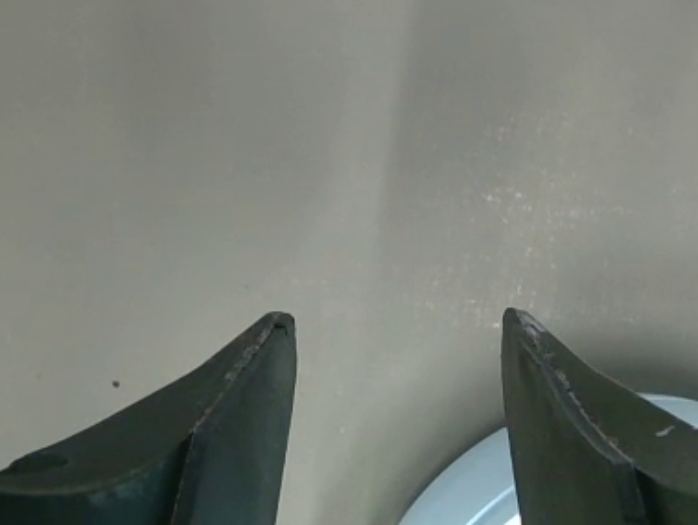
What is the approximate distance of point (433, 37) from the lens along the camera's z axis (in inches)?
7.97

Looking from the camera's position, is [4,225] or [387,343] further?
[387,343]

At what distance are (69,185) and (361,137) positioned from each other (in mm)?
84

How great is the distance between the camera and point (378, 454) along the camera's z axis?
0.247 metres

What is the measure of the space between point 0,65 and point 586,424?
0.178 meters

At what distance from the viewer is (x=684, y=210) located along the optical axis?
22.8 cm

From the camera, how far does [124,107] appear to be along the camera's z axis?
201 mm

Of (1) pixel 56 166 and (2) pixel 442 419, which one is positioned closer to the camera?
(1) pixel 56 166

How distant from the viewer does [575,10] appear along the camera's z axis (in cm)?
20.4

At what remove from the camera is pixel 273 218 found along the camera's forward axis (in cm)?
21.6

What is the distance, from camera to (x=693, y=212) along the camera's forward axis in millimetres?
229

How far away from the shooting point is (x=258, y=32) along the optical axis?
0.198 metres

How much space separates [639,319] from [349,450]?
4.26 inches

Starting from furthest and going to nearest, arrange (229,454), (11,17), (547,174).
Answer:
1. (547,174)
2. (11,17)
3. (229,454)

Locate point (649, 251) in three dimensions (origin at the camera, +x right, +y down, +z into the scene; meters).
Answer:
(0.099, -0.004, 0.232)

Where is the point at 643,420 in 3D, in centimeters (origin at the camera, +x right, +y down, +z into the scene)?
(3.6, 1.9, 8.7)

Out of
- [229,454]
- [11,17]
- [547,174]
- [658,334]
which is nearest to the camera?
[229,454]

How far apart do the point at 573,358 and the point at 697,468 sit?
45 mm

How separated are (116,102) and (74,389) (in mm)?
90

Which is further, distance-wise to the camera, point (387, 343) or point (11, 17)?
point (387, 343)

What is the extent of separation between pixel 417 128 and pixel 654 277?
0.317 feet

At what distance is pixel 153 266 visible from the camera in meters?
0.217

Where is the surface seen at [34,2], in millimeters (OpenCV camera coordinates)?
(-83, -68, 190)
